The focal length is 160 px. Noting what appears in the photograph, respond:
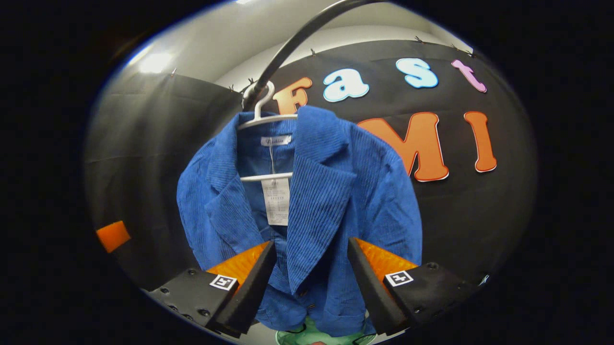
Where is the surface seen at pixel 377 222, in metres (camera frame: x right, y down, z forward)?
(0.085, 0.064, 0.167)

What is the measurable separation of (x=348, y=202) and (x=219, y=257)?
199mm

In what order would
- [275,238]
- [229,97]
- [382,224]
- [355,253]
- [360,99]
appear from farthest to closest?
[229,97]
[360,99]
[275,238]
[382,224]
[355,253]

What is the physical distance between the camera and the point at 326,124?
174 mm

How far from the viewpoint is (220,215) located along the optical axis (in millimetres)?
178

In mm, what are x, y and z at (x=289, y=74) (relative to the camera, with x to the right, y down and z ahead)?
(-120, -721, 755)

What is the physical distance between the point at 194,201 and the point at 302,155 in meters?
0.189

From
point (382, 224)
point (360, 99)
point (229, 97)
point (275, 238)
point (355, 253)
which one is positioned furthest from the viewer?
point (229, 97)

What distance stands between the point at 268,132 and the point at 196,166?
139 millimetres

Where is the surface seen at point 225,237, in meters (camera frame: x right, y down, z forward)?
(-0.114, 0.096, 0.172)

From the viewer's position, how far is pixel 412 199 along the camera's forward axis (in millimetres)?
154

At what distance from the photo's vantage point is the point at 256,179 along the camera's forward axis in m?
0.211

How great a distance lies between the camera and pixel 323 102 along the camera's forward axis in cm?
64.9

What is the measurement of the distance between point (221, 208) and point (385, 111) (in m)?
0.640

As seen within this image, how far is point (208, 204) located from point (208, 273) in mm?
139

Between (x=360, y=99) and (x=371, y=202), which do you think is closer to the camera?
(x=371, y=202)

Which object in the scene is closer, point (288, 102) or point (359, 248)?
point (359, 248)

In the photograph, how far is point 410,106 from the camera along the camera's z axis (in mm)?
452

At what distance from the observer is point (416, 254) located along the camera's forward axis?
13.3cm

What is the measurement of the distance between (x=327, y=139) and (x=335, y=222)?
0.339 ft

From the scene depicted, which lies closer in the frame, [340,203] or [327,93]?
[340,203]

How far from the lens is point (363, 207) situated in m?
0.182

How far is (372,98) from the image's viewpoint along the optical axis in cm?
53.1
